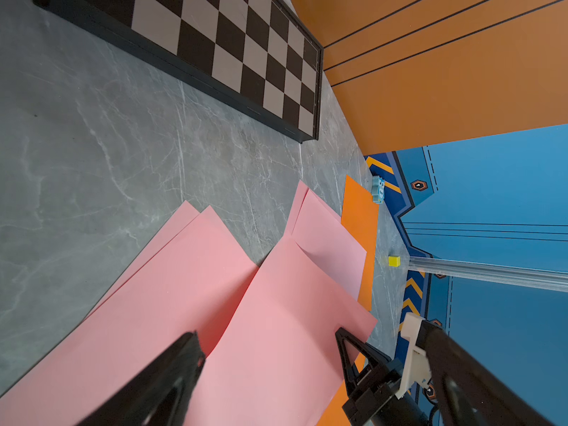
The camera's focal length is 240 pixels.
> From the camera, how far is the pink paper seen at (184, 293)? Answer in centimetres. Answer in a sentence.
Measured from the camera, the pink paper seen at (184, 293) is 26.5 cm away.
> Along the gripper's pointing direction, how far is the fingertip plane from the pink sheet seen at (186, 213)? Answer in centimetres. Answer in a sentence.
The fingertips would draw level with the pink sheet seen at (186, 213) after a forward move of 17.5 cm.
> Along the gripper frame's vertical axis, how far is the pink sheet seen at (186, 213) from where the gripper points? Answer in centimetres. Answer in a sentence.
The up/down offset of the pink sheet seen at (186, 213) from the tool axis, in the end effector's frame, is 3.7 cm down.
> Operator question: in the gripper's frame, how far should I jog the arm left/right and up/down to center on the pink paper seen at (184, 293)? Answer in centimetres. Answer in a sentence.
The in-plane displacement from the gripper axis to the pink paper seen at (184, 293) amounts to 14.5 cm to the left and 11.0 cm down.
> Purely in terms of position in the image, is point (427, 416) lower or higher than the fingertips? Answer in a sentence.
Point (427, 416) is lower in the image.
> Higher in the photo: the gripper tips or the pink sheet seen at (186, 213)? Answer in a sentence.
The pink sheet seen at (186, 213) is higher in the photo.
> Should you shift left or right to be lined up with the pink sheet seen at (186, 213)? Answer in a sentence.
With the gripper as reference, the pink sheet seen at (186, 213) sits to the left.
